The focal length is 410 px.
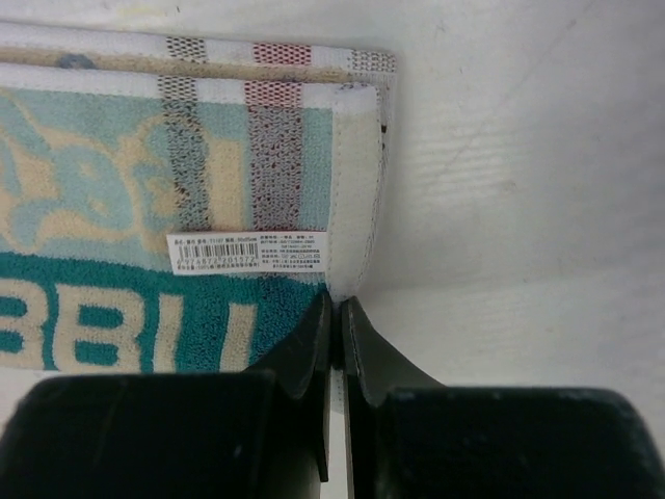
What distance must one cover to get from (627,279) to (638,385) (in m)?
0.058

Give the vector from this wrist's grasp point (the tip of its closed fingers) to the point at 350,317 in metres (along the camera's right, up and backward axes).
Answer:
(0.004, 0.000, 0.032)

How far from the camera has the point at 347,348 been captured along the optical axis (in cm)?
9.7

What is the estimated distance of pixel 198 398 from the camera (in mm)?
33

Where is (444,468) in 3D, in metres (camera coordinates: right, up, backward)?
(0.008, -0.015, -0.029)

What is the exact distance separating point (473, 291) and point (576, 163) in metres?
0.056

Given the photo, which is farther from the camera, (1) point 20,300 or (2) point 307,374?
(1) point 20,300

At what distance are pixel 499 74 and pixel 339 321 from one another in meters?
0.088

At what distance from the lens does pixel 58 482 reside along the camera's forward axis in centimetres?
2.9

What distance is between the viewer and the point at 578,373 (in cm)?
17.4

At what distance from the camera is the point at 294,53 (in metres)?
0.118

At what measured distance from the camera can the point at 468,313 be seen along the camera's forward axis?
16.1cm

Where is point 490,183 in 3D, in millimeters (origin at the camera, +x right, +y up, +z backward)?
(50, 24, -136)

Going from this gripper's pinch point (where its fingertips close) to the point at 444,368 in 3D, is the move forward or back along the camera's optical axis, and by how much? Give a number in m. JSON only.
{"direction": "forward", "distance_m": 0.026}

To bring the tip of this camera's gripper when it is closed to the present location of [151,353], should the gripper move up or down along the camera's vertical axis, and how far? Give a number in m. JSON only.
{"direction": "down", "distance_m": 0.021}

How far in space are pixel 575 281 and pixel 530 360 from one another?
4.0cm

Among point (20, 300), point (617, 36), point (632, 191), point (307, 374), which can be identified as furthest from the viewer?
point (20, 300)

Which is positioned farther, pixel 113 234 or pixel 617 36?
pixel 113 234

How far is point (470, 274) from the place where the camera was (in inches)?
6.03

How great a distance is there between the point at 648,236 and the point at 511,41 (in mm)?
85

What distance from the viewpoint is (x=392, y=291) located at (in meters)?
0.158

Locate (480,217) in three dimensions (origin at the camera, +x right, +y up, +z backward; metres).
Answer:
(0.049, 0.013, -0.142)

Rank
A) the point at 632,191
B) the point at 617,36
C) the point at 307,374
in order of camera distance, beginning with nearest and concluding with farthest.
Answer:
1. the point at 307,374
2. the point at 617,36
3. the point at 632,191

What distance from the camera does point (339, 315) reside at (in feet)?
0.416

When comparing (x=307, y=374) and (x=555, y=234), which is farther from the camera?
(x=555, y=234)

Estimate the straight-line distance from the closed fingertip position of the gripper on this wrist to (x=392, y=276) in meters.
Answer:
0.024

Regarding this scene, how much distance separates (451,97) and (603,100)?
0.046 meters
